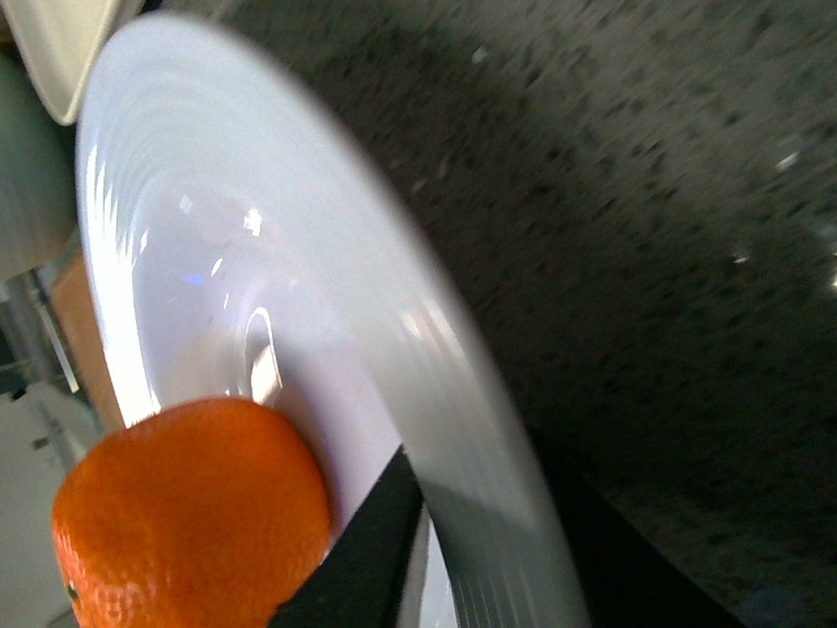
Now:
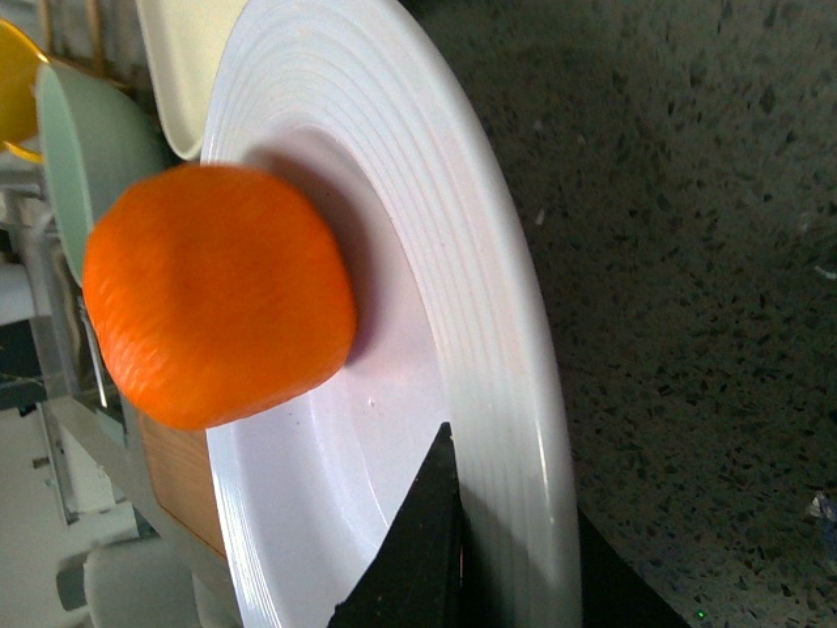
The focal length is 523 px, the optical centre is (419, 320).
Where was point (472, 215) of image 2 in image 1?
moved
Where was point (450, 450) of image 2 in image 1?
on the gripper
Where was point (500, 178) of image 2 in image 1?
moved
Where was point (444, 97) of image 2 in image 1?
moved
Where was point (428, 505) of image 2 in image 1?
on the gripper
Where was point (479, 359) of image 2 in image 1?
moved
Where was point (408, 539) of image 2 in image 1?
on the gripper
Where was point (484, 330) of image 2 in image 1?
moved
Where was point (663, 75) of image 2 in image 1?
out of view
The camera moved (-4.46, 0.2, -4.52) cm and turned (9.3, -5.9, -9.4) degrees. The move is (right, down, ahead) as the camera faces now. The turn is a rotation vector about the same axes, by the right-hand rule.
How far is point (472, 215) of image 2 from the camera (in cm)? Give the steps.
Match in image 1: it moved, so can't triangulate
Depth by eye ≈ 6.7 cm
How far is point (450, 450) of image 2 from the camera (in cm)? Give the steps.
Match in image 1: it moves with the camera, so can't triangulate
Depth by eye ≈ 8.9 cm
